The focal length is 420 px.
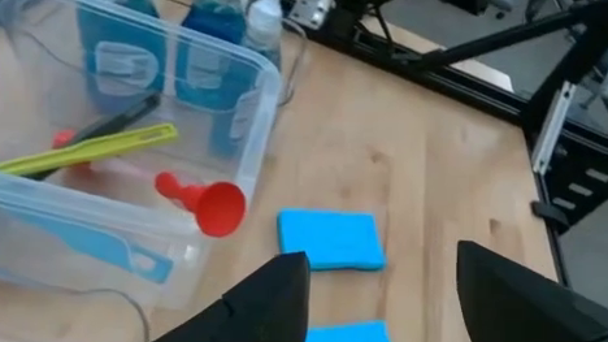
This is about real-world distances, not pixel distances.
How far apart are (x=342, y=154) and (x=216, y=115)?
0.177 m

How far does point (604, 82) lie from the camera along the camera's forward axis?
205.2cm

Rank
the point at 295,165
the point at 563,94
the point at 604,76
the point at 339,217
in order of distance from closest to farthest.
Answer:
the point at 339,217
the point at 295,165
the point at 563,94
the point at 604,76

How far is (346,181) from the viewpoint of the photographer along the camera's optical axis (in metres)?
0.500

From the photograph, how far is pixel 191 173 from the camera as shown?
442 mm

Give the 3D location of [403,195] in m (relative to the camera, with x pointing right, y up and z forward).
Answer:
(0.123, -0.031, 0.511)

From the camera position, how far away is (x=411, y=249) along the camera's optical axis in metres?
0.456

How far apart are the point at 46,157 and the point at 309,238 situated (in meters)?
0.226

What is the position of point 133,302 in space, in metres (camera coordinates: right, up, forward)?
(-0.134, -0.104, 0.340)

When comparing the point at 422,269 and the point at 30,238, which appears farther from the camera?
the point at 422,269

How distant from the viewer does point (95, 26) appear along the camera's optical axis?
1.179 feet

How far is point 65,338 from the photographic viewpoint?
0.312 m

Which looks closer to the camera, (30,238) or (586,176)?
(30,238)

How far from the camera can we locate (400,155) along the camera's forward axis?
0.562 metres

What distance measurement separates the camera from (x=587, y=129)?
737 mm

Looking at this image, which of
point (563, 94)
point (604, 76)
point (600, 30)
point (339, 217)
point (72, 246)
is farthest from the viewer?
point (604, 76)

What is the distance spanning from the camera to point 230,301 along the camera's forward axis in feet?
0.247

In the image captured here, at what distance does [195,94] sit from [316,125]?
19.3 centimetres

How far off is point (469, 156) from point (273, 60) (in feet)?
1.183

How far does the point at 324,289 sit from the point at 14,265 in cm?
24.6

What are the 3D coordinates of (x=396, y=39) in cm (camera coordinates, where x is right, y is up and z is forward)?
(16.8, 23.5, 75.0)

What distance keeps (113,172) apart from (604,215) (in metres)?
2.452
